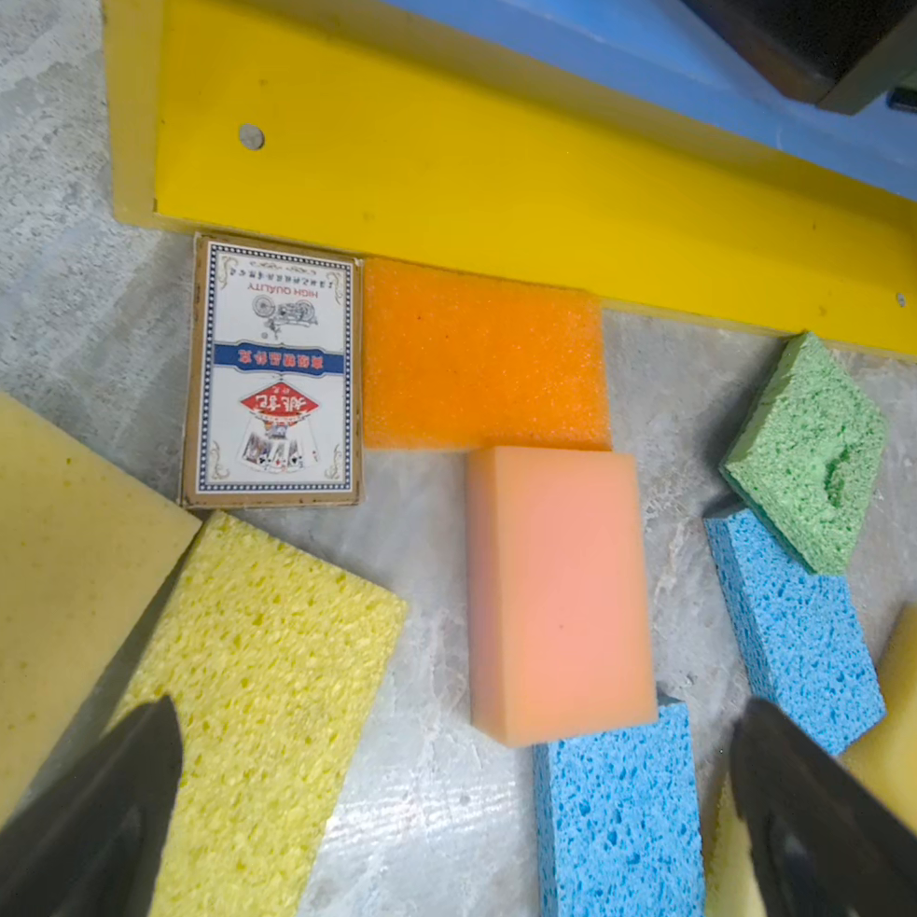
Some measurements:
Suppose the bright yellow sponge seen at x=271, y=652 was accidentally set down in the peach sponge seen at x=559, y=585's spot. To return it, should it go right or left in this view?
left
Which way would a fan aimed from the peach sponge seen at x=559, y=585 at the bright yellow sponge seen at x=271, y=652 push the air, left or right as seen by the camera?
left
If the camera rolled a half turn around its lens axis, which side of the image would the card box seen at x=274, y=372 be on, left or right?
right
